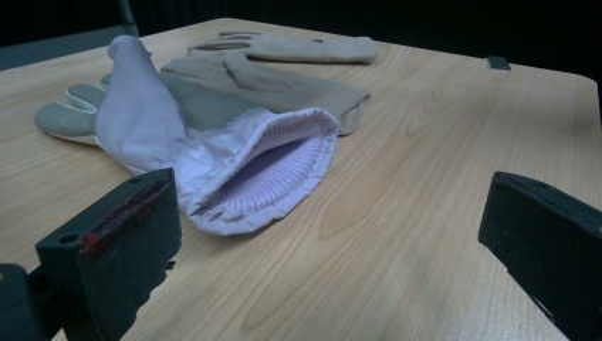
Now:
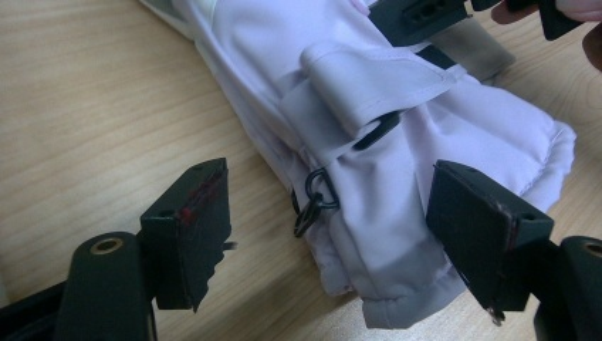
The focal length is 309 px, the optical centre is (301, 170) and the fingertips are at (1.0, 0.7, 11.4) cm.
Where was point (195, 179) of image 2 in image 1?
[124, 195]
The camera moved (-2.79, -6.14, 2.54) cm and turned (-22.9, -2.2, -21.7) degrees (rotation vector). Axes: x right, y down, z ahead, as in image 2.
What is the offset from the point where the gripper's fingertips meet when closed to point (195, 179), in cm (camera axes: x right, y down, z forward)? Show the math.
Match in image 1: (124, 195)
Lens distortion: small
With the camera's turn undone = (124, 195) rotated by (22.9, 2.2, 21.7) degrees = (152, -1)
Parallax in y = -1 - 179 = -180 px
Pixels from centre = -1 - 170 = -171 px
Depth = (focal length × move down - pixels from centre × move ahead) / parallax = (309 × (-6.14) - (-171) × 2.54) / (-180) = (-1897.26 - (-434.34)) / (-180) = -1462.92 / (-180) = 8.1 cm
Right of the camera = (x - centre x) × depth / focal length = (195 - 301) × 8.1 / 309 = -2.8 cm
Down from the camera = (y - centre y) × depth / focal length = (179 - 170) × 8.1 / 309 = 0.2 cm
Offset = (right, down, depth) - fingertips = (-2.8, 0.2, 8.1) - (1.0, 0.7, 11.4) = (-3.8, -0.5, -3.3) cm
Would closing now pinch that exact spot? maybe
